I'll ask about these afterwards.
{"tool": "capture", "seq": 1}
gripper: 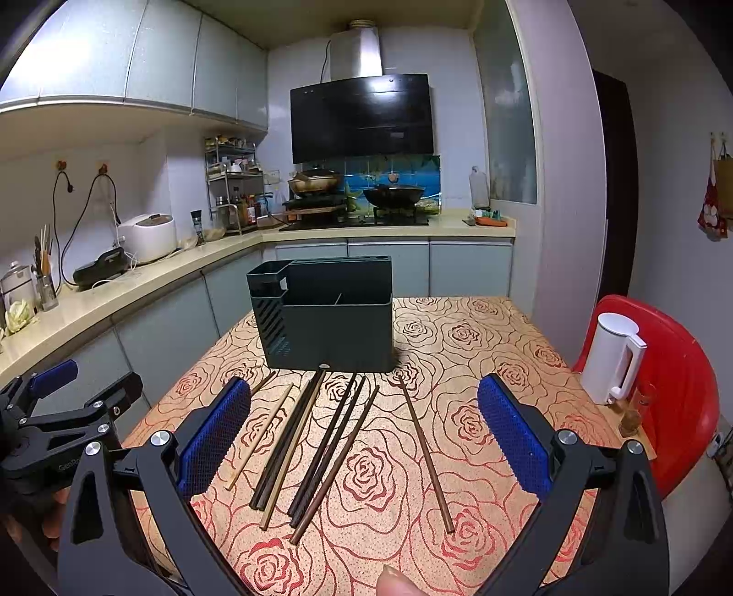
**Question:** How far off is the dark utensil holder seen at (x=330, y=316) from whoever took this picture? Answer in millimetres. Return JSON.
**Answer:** {"estimate_mm": 392}

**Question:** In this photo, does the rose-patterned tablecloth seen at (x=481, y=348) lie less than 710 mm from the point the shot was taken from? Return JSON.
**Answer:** {"estimate": true}

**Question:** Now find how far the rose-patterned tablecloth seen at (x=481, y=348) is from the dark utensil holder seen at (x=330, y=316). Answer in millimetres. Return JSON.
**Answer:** {"estimate_mm": 267}

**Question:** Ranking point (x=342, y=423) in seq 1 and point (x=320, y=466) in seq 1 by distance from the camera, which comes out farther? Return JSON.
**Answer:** {"estimate": "point (x=342, y=423) in seq 1"}

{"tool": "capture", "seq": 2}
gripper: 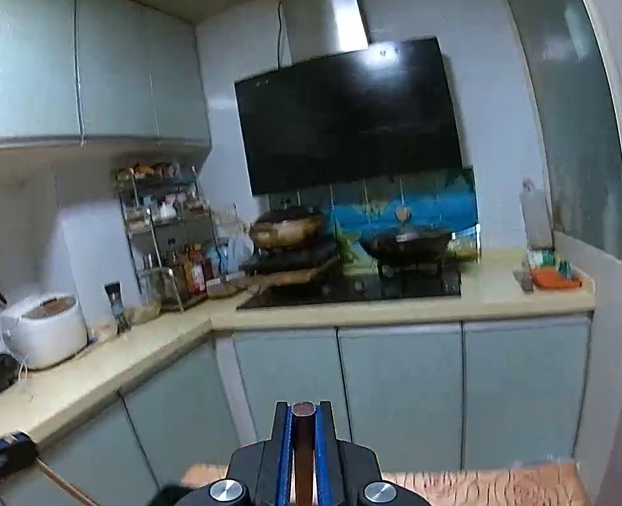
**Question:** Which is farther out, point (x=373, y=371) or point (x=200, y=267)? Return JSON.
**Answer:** {"estimate": "point (x=200, y=267)"}

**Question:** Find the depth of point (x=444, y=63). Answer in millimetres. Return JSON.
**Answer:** {"estimate_mm": 1396}

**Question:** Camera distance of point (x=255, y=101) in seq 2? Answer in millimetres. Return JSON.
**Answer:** {"estimate_mm": 1551}

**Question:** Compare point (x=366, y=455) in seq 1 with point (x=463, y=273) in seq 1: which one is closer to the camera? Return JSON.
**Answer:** {"estimate": "point (x=366, y=455) in seq 1"}

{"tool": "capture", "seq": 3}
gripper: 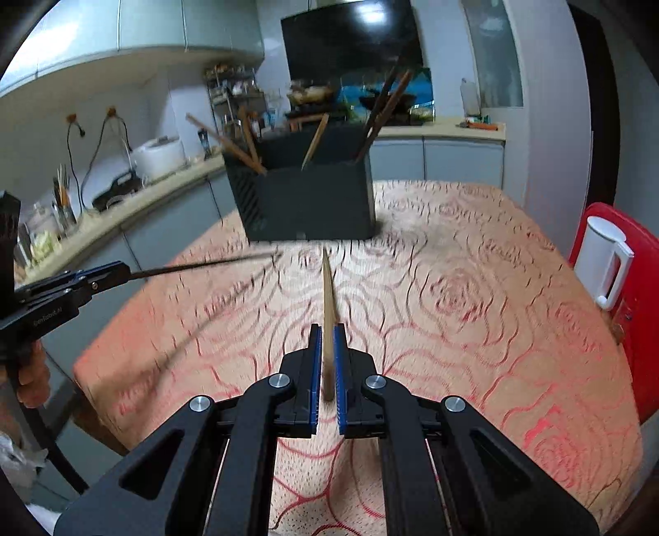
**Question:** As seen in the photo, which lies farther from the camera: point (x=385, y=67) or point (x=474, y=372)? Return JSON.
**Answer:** {"estimate": "point (x=385, y=67)"}

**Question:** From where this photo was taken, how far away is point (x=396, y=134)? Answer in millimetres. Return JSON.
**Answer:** {"estimate_mm": 976}

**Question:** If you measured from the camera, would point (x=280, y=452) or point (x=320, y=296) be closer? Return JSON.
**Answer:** {"estimate": "point (x=280, y=452)"}

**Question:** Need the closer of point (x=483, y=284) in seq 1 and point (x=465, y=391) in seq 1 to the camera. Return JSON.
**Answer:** {"estimate": "point (x=465, y=391) in seq 1"}

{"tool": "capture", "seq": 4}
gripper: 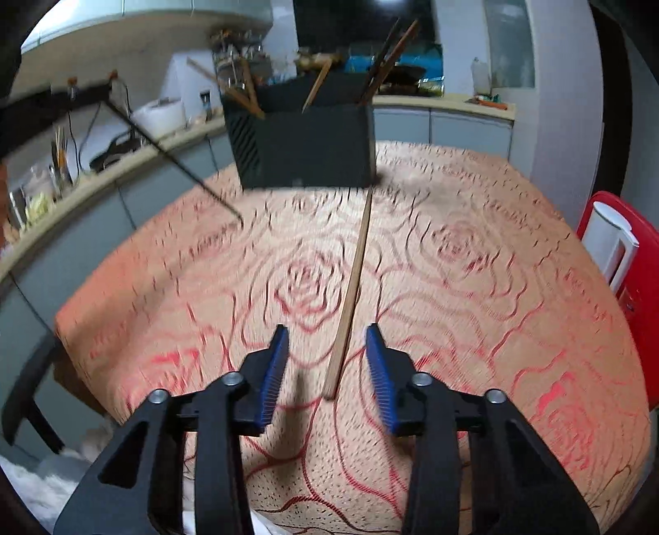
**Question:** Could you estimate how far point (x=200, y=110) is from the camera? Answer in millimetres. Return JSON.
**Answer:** {"estimate_mm": 1060}

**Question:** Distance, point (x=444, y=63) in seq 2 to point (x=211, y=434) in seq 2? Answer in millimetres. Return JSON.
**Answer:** {"estimate_mm": 1636}

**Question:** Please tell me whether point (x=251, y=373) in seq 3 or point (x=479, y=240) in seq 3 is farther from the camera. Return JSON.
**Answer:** {"estimate": "point (x=479, y=240) in seq 3"}

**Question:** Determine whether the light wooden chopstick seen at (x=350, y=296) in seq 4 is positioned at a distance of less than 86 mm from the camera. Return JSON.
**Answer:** {"estimate": false}

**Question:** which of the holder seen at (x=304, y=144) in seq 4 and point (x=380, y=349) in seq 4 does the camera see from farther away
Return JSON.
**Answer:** {"estimate": "holder seen at (x=304, y=144) in seq 4"}

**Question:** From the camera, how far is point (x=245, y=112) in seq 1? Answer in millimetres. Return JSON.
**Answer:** {"estimate_mm": 1306}

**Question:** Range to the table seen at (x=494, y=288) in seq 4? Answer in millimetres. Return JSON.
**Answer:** {"estimate_mm": 169}

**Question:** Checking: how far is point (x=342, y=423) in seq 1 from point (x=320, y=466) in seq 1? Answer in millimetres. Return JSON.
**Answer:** {"estimate_mm": 70}

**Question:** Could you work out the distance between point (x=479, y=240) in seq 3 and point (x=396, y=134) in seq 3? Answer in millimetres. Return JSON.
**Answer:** {"estimate_mm": 871}

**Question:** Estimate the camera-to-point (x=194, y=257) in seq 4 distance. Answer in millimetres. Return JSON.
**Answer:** {"estimate_mm": 248}

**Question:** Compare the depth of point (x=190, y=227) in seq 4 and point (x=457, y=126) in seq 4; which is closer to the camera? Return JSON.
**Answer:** {"estimate": "point (x=190, y=227) in seq 4"}

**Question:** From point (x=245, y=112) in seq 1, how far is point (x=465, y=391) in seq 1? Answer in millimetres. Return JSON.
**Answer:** {"estimate_mm": 1792}

